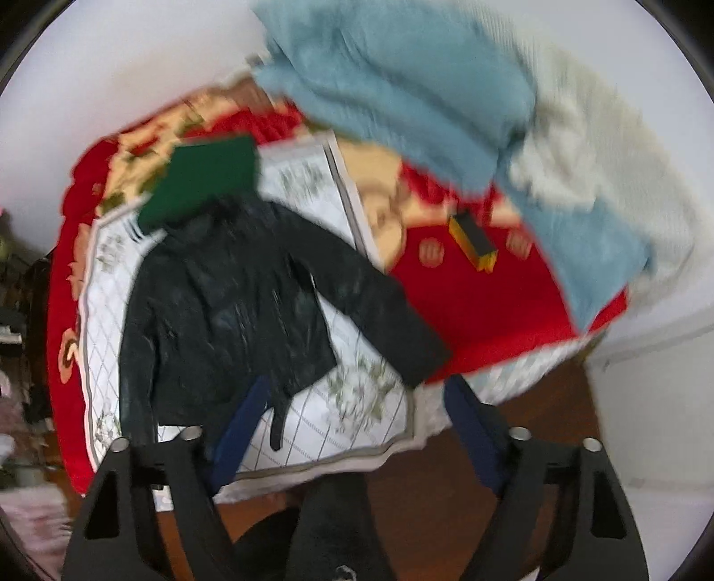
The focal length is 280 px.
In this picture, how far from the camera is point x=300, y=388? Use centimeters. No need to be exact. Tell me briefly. Roughly 38 cm from the viewpoint.
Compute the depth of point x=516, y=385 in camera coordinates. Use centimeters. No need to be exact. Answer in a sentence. Point x=516, y=385 sits about 42 cm away.
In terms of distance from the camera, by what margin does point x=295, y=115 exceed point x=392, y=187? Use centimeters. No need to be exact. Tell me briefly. 9 cm more distance.
